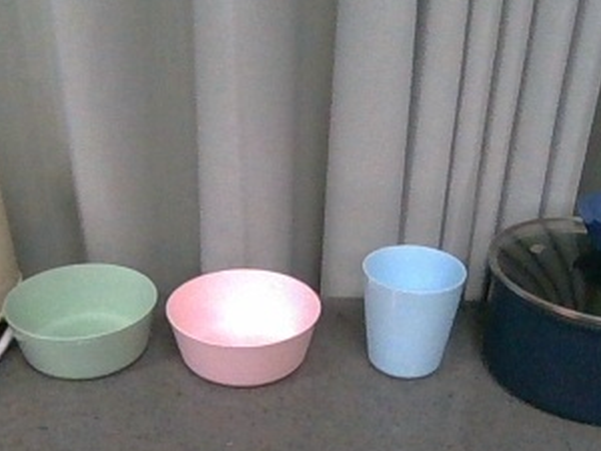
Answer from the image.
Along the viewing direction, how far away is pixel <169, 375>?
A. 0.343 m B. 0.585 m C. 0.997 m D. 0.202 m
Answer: B. 0.585 m
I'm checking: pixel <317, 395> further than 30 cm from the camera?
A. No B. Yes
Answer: B. Yes
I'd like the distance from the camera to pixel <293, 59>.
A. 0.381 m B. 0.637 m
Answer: B. 0.637 m
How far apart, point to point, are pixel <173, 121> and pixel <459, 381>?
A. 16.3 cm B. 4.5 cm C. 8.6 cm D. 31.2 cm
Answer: D. 31.2 cm
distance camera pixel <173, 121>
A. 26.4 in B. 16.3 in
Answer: A. 26.4 in
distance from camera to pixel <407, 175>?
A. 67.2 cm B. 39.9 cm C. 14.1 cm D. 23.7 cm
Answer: A. 67.2 cm
